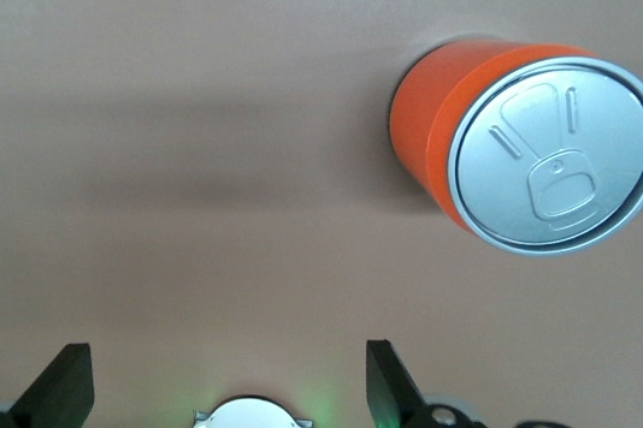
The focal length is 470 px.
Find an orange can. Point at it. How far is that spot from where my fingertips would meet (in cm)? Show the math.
Where the fingertips would meet: pixel (230, 347), depth ≈ 16.4 cm
Orange can: pixel (520, 134), depth ≈ 36.3 cm
Forward = object depth - fingertip depth = 36.3 - 16.4 = 19.9 cm
Right of the fingertips ≈ 21.5 cm
Down from the fingertips ≈ -9.5 cm
Straight-line distance = √(forward² + right² + down²) = √(19.9² + 21.5² + (-9.5)²) = 30.8 cm
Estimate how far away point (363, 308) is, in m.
0.651
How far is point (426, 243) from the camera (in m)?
0.613
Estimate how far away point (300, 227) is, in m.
0.622
